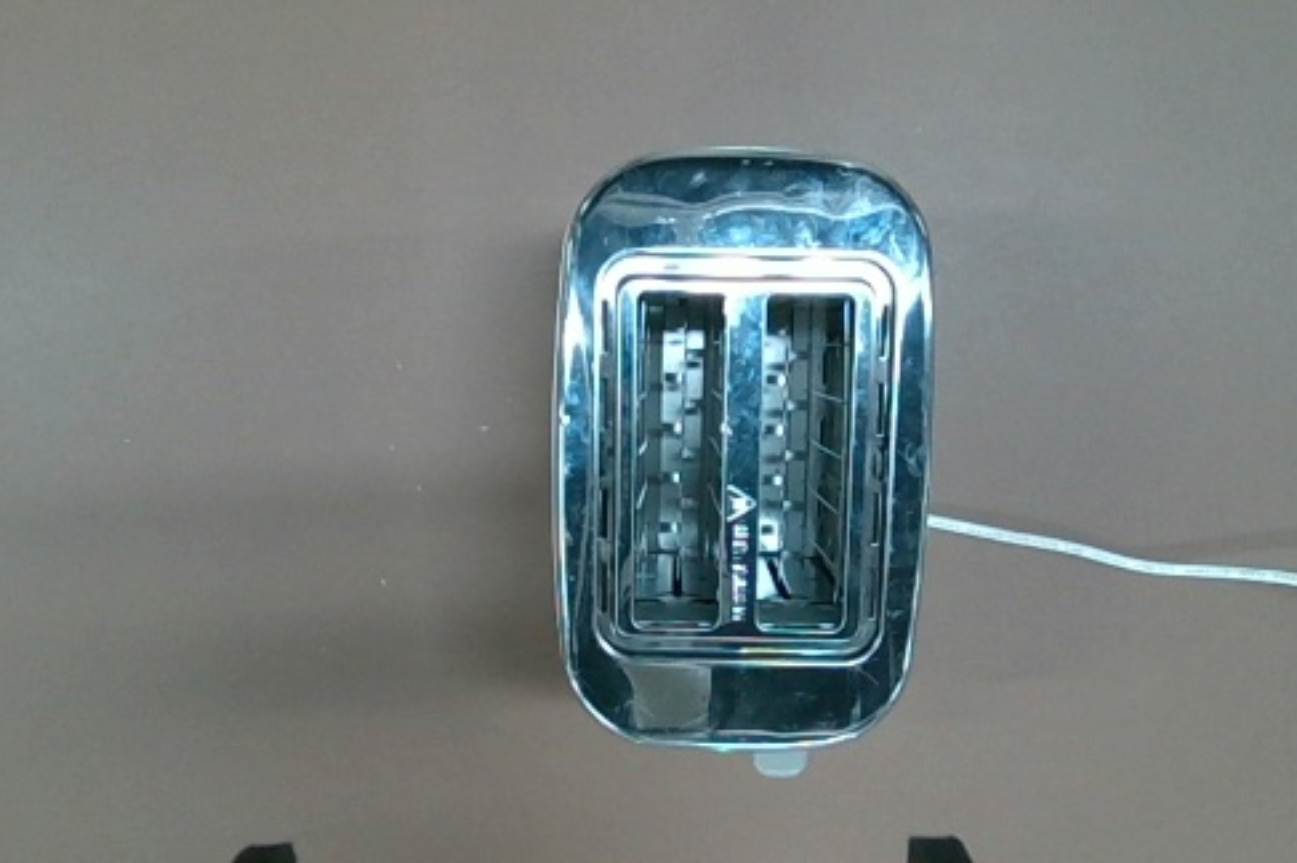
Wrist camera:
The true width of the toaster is 15.5 centimeters.
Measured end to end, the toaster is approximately 24.5 centimeters.
